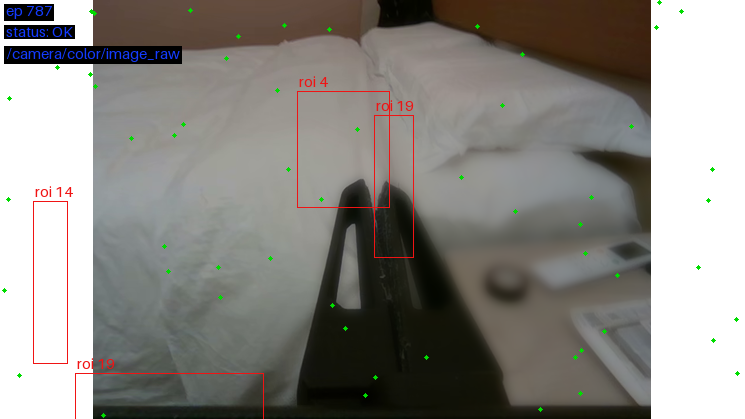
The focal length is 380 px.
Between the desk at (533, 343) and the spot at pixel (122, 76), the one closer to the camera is the desk at (533, 343).
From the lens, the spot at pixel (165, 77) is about 1351 mm away.
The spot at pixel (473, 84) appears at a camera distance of 806 mm.
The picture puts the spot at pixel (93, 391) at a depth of 670 mm.
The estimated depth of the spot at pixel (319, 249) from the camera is 547 mm.
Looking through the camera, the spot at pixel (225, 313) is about 559 mm away.
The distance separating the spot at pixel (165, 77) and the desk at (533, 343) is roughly 1464 mm.
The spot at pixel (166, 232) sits 567 mm from the camera.
